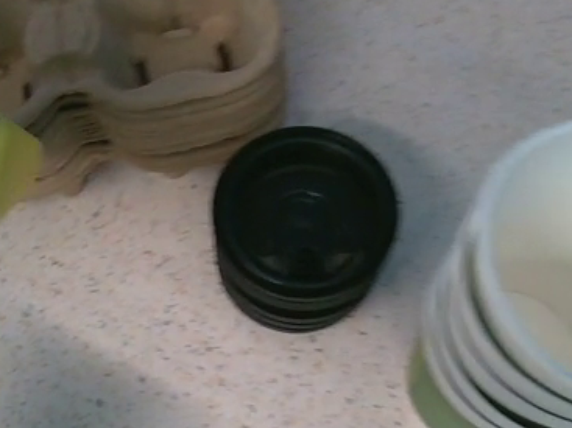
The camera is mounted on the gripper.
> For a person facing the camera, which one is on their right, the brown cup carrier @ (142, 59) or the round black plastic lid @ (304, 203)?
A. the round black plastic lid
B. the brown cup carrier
B.
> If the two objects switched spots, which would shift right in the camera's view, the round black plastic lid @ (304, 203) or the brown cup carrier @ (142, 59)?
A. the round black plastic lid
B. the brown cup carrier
B.
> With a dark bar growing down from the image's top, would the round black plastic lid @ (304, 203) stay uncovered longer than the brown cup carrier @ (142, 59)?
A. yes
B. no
A.
